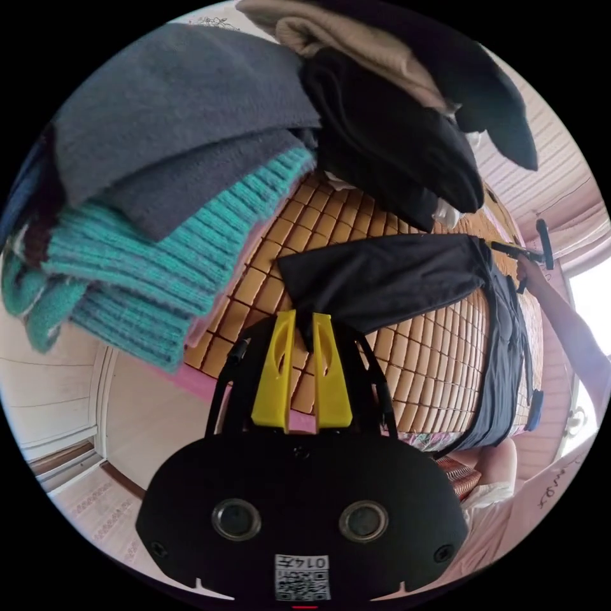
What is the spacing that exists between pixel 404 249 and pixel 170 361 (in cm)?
33.1

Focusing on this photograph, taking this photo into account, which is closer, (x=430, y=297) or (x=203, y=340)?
(x=203, y=340)

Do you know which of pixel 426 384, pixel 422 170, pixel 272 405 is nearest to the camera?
pixel 272 405

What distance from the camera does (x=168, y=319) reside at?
9.4 centimetres

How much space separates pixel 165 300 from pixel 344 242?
23.3 centimetres

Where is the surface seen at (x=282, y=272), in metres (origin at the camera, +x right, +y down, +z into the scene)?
(-0.031, -0.051, 0.220)

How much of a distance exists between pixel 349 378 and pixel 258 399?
0.132 feet

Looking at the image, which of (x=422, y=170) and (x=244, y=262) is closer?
(x=422, y=170)

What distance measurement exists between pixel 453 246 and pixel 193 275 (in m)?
0.467

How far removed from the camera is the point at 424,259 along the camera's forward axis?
0.884ft

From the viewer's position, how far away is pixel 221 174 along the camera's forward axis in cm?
6.9

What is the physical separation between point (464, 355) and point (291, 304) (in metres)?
0.343

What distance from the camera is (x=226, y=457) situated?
4.2cm

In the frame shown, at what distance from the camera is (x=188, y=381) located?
7.28 inches

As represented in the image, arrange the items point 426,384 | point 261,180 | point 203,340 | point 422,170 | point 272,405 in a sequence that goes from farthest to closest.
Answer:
point 426,384 > point 203,340 > point 422,170 > point 261,180 > point 272,405

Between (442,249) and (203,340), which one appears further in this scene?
(442,249)

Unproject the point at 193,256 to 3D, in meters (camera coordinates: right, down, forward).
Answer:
(-0.062, -0.030, 0.083)

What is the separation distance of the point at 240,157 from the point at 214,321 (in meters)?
0.169

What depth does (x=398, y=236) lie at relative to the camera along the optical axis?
10.50 inches

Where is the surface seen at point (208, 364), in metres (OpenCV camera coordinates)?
(-0.113, 0.059, 0.183)

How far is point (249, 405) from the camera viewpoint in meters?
0.064

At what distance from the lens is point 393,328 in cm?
23.9

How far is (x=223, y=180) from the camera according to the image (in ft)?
0.240
